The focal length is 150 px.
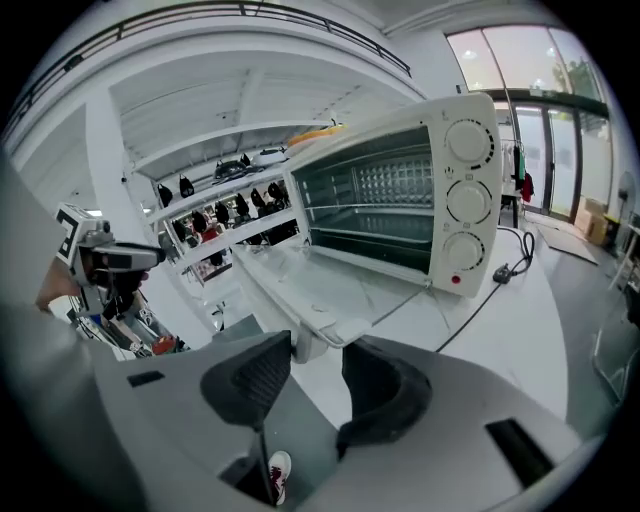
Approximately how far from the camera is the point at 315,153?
258 mm

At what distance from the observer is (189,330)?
103.3cm

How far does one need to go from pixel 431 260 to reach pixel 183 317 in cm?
161.4

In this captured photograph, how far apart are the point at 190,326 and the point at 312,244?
1.414 m

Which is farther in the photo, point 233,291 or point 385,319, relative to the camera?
point 233,291

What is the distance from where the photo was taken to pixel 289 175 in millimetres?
355

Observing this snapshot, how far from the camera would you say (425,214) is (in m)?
0.323

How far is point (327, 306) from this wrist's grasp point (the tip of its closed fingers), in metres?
0.156

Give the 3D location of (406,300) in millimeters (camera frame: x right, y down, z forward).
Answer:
(146, 69, 222)

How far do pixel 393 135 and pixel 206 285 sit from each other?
191.9 centimetres

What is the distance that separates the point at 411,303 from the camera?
21.4cm

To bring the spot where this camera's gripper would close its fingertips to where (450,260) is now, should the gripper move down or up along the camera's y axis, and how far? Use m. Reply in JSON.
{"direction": "up", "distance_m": 0.050}

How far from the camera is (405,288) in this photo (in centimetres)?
24.5

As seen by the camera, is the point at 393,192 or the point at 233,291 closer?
the point at 393,192

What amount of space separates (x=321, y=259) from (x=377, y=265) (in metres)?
0.177

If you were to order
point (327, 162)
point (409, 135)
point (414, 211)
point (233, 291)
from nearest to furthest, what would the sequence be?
point (409, 135), point (327, 162), point (414, 211), point (233, 291)

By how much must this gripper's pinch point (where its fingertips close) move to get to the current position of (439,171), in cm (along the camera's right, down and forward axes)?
(14.6, -15.2, 2.4)

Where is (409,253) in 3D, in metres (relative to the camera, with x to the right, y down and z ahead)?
(0.179, -0.009, 0.267)

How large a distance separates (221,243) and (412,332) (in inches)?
52.91

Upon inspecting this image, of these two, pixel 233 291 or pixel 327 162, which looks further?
pixel 233 291

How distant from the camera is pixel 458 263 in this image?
152 millimetres

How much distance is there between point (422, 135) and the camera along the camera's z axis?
0.143 m

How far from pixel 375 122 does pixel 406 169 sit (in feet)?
0.830

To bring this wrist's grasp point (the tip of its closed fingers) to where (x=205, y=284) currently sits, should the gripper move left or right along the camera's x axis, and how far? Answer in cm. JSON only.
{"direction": "left", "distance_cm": 127.3}

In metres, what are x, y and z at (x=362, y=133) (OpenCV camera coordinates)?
(0.065, -0.181, 0.177)

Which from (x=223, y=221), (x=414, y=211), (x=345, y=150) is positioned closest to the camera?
(x=345, y=150)

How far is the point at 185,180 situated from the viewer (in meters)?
1.183
